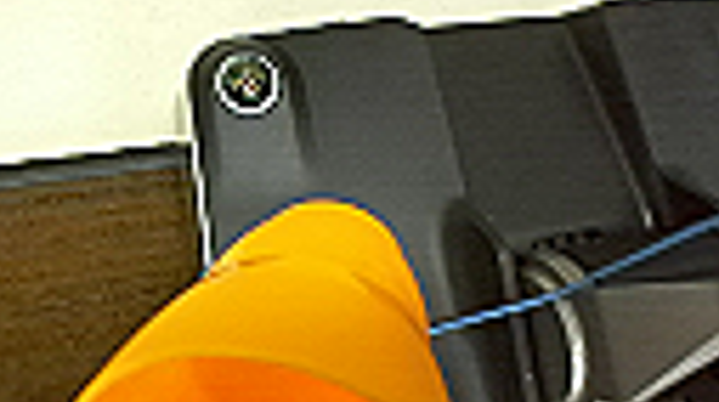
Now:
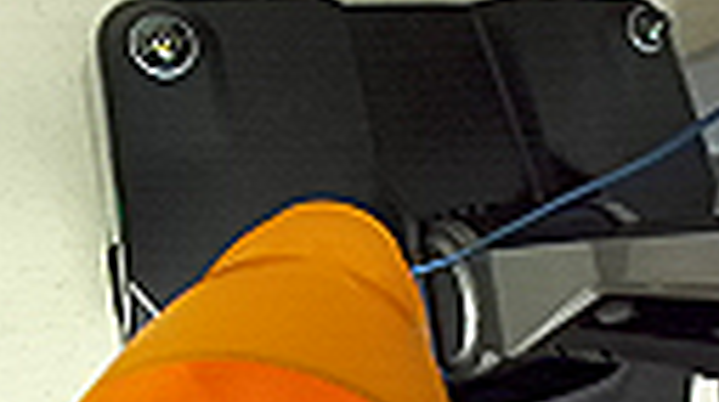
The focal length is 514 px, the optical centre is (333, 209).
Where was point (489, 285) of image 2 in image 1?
[598, 328]
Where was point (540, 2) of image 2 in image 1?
[640, 9]
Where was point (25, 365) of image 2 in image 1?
hidden
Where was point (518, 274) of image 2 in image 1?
[631, 316]
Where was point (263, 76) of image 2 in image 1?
[345, 106]
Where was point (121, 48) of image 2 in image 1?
[210, 86]
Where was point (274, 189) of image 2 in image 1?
hidden
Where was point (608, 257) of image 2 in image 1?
out of view
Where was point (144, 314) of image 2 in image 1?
hidden
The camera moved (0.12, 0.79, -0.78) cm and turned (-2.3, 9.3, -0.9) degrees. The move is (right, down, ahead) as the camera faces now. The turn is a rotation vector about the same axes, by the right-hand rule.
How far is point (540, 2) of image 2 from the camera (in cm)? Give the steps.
Match in image 1: (640, 9)
Lens distortion: small
Corrected for the turn = (640, 9) rotated by (2.3, -9.3, 0.9) degrees = (543, 6)
Shift in y = 6 - 2 = 4 px, too small to triangulate
Depth ~ 56.3 cm
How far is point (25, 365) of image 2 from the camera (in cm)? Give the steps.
Match in image 1: hidden, so can't triangulate
Depth ~ 64.1 cm
